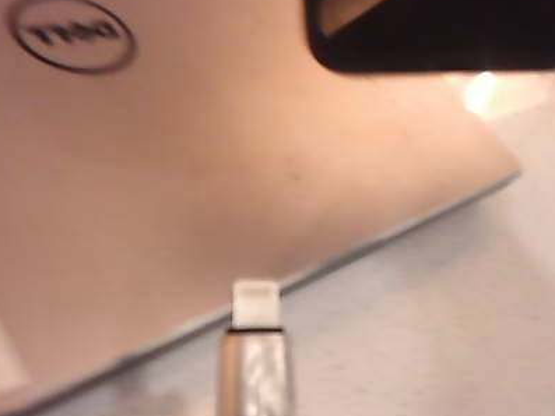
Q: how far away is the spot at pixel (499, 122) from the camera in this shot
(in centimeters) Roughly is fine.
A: The depth is 34 centimeters.
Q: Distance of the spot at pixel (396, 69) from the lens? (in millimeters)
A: Approximately 161 millimeters.
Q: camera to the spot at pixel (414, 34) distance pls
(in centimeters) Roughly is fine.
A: Roughly 16 centimeters.
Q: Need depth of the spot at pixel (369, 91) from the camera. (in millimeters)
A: Somewhere near 275 millimeters.
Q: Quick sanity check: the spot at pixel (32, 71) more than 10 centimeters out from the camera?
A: yes
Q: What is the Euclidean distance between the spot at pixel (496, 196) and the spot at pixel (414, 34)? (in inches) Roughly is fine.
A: About 6 inches apart.
